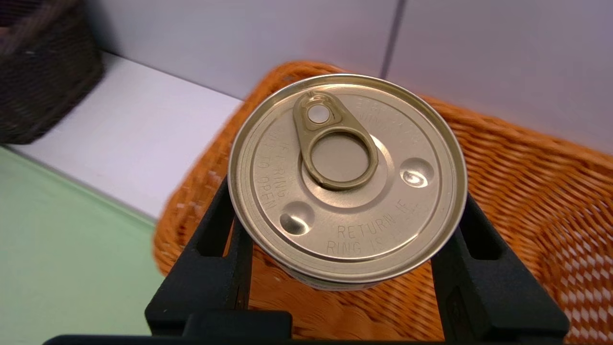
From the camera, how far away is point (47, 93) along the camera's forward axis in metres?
0.308

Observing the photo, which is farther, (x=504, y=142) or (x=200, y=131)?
(x=200, y=131)

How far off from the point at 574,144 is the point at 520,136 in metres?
0.038

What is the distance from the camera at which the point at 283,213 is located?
8.2 cm

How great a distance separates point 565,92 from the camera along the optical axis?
0.656 feet

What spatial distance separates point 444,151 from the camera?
0.090m

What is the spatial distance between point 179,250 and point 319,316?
0.324 ft

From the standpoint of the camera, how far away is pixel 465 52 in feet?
0.677

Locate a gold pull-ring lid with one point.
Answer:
[347,177]

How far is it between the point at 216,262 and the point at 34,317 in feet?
0.868

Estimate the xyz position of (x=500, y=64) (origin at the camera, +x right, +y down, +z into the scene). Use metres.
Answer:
(0.126, -0.072, 0.203)

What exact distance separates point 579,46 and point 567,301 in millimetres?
170

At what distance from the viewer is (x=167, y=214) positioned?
19.4 cm

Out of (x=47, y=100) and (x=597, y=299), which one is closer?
(x=597, y=299)

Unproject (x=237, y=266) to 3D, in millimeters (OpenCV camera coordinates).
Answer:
(-19, 24, 82)

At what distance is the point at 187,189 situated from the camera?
0.205m

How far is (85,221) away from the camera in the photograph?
11.11 inches

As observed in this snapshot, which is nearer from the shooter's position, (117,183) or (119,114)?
(117,183)
